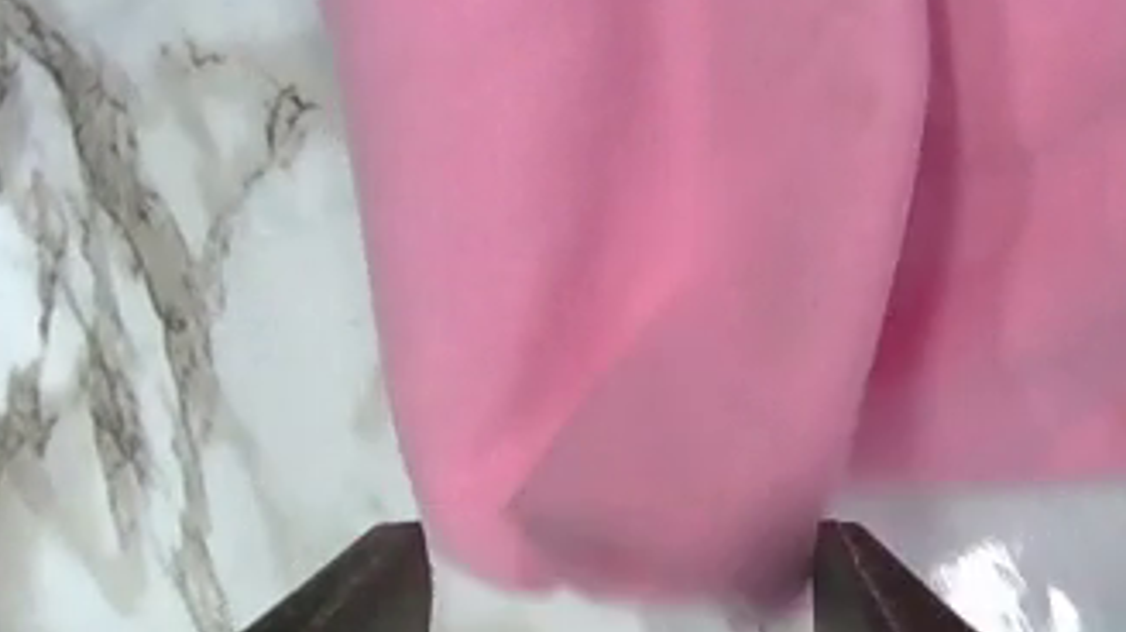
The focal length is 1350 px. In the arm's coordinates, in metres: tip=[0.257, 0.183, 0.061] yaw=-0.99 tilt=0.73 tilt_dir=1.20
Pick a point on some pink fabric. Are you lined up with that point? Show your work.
Pink fabric: at (956, 12)
Going straight down, the gripper lands at: (725, 474)
Error right in the image ≈ 0.020 m
Error up in the image ≈ 0.056 m
Image right, in the arm's axes = (cos(yaw), sin(yaw)) = (cos(-0.99), sin(-0.99)) = (0.549, -0.836)
Image up, in the arm's axes = (-sin(yaw), cos(yaw)) = (0.836, 0.549)
Move = error right × image right + error up × image up = 0.020 × (0.549, -0.836) + 0.056 × (0.836, 0.549) = (0.058, 0.014) m
Target = tip + move = (0.257, 0.183) + (0.058, 0.014) = (0.315, 0.197) m
Length of the move = √(0.058² + 0.014²) = 0.060 m
Lined up (within 0.02 m)? 0.060 ≥ 0.02, so no
